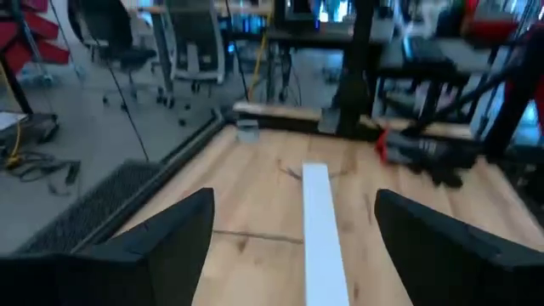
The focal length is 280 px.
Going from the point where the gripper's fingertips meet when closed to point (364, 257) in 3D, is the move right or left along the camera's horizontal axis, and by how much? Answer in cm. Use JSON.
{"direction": "right", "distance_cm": 13.6}

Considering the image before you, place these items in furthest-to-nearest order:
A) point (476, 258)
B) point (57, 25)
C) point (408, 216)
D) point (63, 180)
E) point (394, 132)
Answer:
point (57, 25)
point (63, 180)
point (394, 132)
point (408, 216)
point (476, 258)

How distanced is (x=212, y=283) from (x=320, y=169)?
0.29 meters

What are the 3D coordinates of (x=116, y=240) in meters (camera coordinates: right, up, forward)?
(-0.037, -0.020, 0.064)

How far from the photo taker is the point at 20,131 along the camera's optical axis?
2.38m

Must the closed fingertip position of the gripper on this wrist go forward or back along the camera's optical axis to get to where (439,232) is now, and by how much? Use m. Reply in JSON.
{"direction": "back", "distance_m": 0.037}

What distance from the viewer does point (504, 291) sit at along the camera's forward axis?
0.182ft

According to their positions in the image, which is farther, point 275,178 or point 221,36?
point 221,36

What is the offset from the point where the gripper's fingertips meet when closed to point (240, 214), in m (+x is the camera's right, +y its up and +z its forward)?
(-0.076, -0.095, 0.421)

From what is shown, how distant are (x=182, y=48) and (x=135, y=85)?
1.33 metres

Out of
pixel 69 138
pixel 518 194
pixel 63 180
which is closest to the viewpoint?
pixel 518 194

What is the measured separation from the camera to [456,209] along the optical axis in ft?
1.73

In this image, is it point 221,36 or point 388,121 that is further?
point 221,36

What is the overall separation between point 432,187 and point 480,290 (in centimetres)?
60.0

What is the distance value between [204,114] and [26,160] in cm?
145.6

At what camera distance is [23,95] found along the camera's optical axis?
2.72 m

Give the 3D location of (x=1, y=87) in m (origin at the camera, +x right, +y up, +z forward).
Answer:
(-2.668, 0.657, 2.667)

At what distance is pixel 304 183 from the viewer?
20.30 inches

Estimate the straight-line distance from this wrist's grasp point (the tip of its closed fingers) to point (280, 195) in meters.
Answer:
0.47

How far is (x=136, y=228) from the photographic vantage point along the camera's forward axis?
7.1 cm

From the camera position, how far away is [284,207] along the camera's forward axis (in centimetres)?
54.5

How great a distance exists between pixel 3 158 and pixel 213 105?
1.76 metres

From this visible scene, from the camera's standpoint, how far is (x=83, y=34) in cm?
271.6

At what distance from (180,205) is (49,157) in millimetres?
2692

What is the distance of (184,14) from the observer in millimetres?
2219

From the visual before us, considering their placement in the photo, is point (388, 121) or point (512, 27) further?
point (512, 27)

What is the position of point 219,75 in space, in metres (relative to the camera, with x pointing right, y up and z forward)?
(-0.466, 0.683, 2.348)
